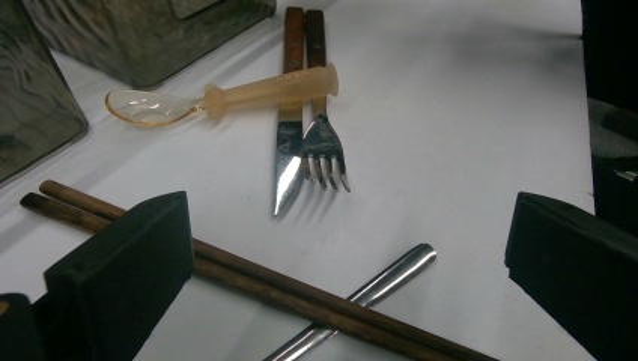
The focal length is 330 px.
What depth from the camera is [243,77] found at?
0.730 feet

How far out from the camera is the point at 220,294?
0.13 meters

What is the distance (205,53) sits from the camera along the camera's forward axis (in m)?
0.23

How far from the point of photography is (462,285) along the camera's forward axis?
143 mm

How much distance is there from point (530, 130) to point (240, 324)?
0.713 ft

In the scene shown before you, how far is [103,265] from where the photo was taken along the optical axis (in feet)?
0.18

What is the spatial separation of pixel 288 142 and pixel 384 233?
0.07 m

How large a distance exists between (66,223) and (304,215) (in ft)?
0.34

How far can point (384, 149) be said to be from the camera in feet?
0.63

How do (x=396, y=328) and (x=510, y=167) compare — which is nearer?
(x=396, y=328)

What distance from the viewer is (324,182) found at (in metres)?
0.17

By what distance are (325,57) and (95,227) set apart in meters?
0.17

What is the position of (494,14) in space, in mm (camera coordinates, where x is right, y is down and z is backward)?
(184, -175, -340)

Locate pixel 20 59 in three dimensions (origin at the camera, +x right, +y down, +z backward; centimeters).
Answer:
(-12.5, -5.1, -13.5)

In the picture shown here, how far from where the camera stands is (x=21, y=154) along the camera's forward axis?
0.15 m

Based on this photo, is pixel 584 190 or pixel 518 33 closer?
pixel 584 190

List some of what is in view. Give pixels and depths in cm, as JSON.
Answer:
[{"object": "brown chopsticks", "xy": [249, 277], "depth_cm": 13.2}, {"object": "steel spoon handle", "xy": [376, 285], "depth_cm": 13.7}]

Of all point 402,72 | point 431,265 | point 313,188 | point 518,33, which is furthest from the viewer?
point 518,33
